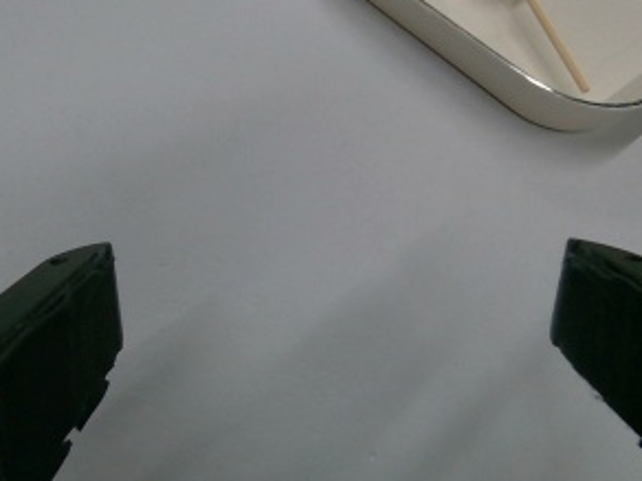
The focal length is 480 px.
- camera to the spot at (495, 247) distance pls
- Approximately 14.5 cm.
- Can you tell how far the spot at (465, 262) is from the camera?
- Close to 14.1 cm.
- Distance of the dish at (522, 102) from the lens?
- Close to 16.6 cm.
- Estimate the real-world distance between the spot at (495, 247) and the dish at (522, 102).
- About 5.6 cm.
- Taking 45 cm as the threshold, is the spot at (394, 40) beyond it from the camera? (yes/no)
- No.
- Give me the range from the camera to the spot at (214, 211).
- The camera is 13.8 cm from the spot at (214, 211).
